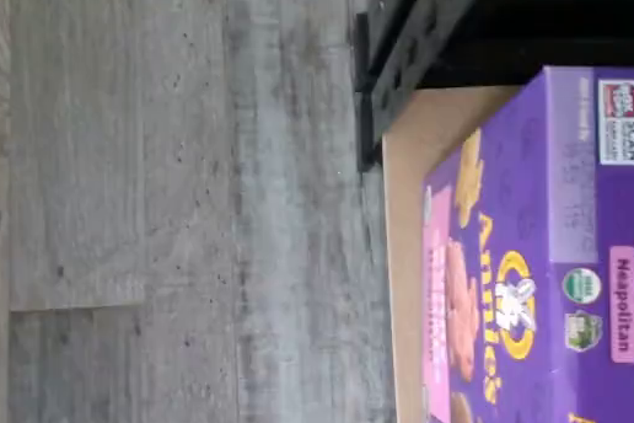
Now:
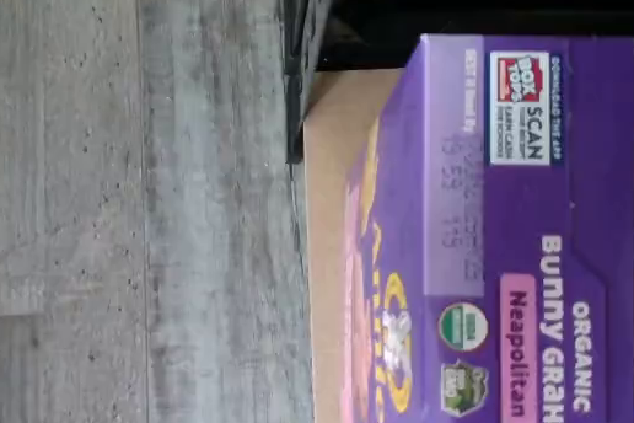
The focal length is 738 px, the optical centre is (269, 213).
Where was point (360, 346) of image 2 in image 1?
[461, 318]
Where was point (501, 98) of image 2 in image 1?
[608, 115]
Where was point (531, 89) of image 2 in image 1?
[629, 108]
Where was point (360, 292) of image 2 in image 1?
[461, 273]
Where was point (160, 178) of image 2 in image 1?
[245, 185]
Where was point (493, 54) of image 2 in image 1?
[600, 82]
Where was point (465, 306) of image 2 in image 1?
[583, 271]
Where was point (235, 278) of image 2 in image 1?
[312, 274]
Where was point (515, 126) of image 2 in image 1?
[618, 135]
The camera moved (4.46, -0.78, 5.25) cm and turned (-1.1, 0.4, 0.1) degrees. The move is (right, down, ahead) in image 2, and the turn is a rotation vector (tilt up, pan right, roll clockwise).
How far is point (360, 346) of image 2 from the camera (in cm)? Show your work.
Match in image 1: (461, 318)
Lens distortion: small
Corrected for the turn = (461, 318) rotated by (1.1, -0.4, -0.1) degrees = (455, 303)
Shift in x = 455 - 360 = 95 px
Pixels from centre = 455 - 269 = 186 px
Depth = (focal length * move right - pixels from centre * move ahead) / shift = (738 * 4.46 - 186 * 5.25) / 95 = (3291.48 - 976.5) / 95 = 2314.98 / 95 = 24.4 cm
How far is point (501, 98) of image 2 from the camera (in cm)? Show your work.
Match in image 1: (608, 115)
Lens distortion: small
Corrected for the turn = (608, 115) rotated by (1.1, -0.4, -0.1) degrees = (603, 100)
Shift in x = 603 - 501 = 102 px
Pixels from centre = 603 - 269 = 334 px
Depth = (focal length * move right - pixels from centre * move ahead) / shift = (738 * 4.46 - 334 * 5.25) / 102 = (3291.48 - 1753.5) / 102 = 1537.98 / 102 = 15.1 cm
